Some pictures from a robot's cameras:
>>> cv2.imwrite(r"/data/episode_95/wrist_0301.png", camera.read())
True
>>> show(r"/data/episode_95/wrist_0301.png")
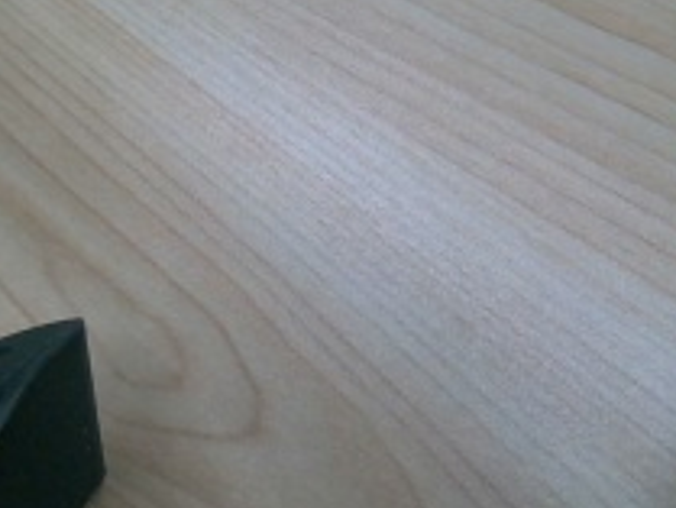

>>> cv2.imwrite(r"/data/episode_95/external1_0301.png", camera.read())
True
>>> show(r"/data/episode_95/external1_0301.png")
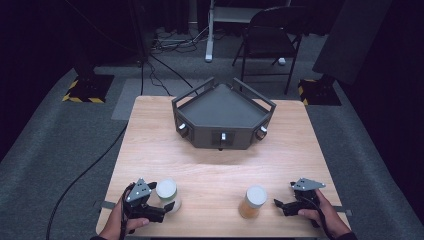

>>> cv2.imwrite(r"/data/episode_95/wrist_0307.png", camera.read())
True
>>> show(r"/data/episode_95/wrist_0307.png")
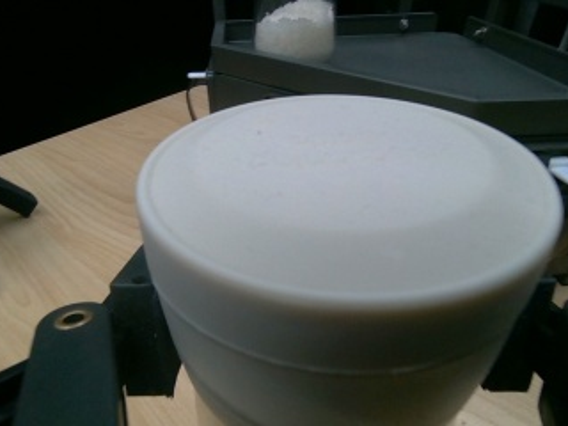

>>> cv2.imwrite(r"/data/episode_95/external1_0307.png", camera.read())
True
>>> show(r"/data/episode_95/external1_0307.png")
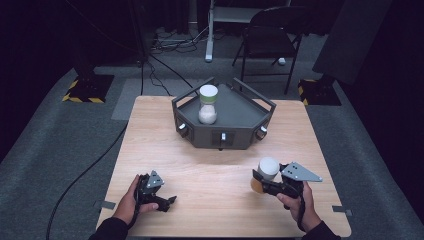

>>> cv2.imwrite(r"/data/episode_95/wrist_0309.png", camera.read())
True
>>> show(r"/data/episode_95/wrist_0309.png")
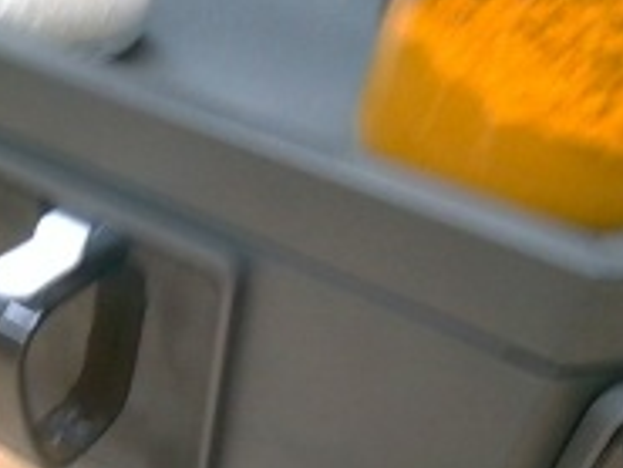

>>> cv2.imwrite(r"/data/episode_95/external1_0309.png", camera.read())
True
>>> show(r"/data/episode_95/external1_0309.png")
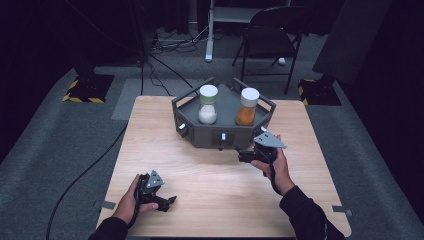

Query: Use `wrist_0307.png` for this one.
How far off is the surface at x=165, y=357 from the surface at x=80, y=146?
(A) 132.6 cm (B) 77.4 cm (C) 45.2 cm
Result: C
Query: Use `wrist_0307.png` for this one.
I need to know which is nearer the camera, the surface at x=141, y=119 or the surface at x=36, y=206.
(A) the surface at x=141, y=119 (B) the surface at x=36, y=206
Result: B
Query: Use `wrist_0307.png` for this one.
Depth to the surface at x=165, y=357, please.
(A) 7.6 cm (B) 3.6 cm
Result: A
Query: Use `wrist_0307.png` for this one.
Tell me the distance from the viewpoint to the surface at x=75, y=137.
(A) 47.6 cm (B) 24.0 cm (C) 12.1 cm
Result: A
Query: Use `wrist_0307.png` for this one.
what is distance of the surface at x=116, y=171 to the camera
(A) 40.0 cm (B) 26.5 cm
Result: A
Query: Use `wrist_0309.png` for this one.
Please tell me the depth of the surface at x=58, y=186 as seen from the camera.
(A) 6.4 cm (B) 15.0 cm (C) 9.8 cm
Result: B
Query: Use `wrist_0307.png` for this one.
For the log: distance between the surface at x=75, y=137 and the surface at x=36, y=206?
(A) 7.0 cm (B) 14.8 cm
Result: B
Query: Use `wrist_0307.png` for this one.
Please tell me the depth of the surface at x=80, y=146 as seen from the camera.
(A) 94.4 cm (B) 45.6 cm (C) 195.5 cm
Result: B
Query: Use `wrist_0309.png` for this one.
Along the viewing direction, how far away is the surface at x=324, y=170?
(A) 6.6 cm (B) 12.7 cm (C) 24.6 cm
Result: B
